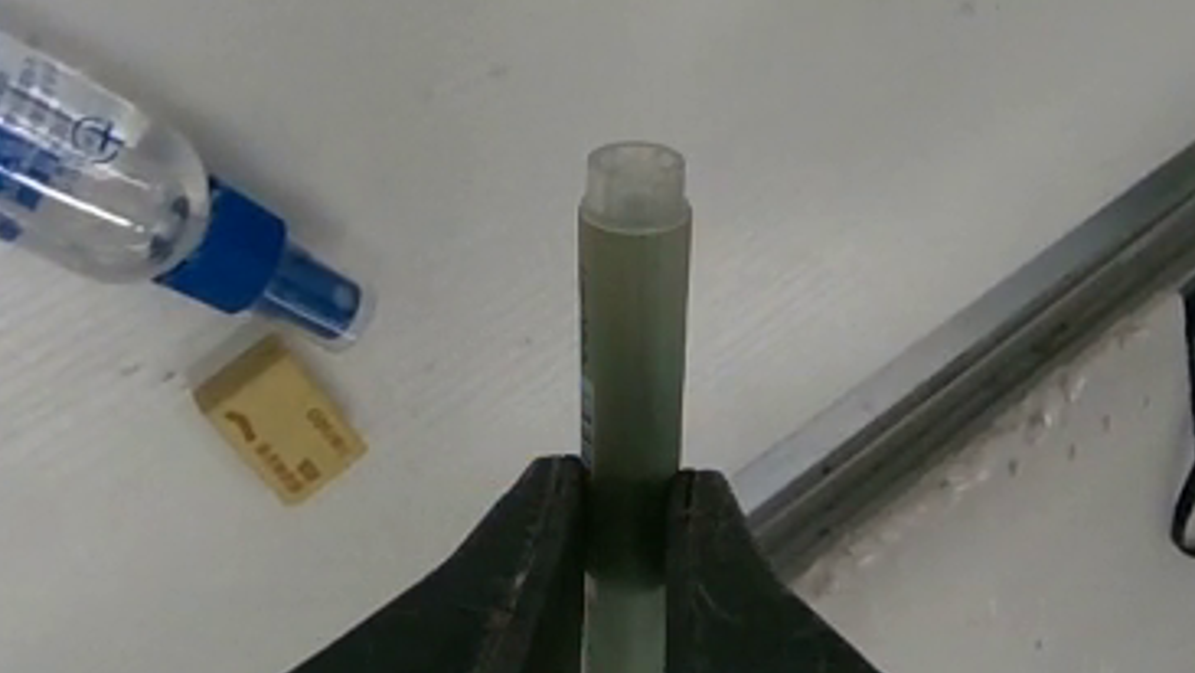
Measured across, the beige eraser at (266, 403) comes to 0.9 in.
Relative to the camera, the beige eraser at (266, 403) sits at a depth of 10.6 in.
From one end to the other, the beige eraser at (266, 403) is roughly 1.4 in.
